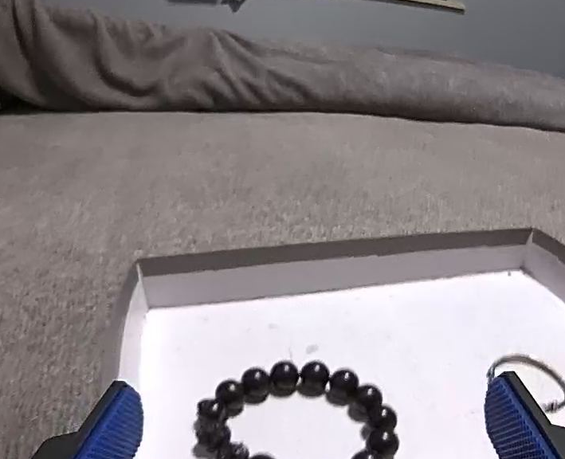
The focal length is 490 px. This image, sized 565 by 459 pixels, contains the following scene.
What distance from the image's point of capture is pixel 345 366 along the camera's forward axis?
0.252 metres

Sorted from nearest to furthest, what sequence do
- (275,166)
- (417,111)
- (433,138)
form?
(275,166)
(433,138)
(417,111)

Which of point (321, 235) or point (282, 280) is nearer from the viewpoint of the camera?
point (282, 280)

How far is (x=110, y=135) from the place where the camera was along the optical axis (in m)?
0.709

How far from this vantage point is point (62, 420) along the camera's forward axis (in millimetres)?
199

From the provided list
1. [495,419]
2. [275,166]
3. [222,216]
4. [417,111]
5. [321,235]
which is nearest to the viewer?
[495,419]

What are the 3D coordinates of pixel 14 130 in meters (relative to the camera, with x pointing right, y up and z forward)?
(-0.457, 0.172, 0.737)

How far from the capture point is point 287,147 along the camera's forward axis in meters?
0.669

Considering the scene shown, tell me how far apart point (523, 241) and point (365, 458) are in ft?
0.780

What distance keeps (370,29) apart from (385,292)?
2242 mm

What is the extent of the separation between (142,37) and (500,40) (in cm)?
218.3

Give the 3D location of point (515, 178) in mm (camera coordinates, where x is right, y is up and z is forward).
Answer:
(305, 69, 591)

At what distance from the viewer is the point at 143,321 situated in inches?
11.05

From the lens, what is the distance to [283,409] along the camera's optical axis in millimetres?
220

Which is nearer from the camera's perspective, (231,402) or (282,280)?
(231,402)

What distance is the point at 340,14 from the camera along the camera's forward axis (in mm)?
2228

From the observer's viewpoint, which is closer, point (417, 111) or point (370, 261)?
point (370, 261)

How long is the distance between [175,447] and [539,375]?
195 mm

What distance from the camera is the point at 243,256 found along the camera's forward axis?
0.302m

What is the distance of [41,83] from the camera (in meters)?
0.838

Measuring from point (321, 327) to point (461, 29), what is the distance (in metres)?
2.493

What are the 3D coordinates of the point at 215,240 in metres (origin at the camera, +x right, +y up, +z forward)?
(-0.053, -0.008, 0.386)

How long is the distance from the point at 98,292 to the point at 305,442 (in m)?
0.181
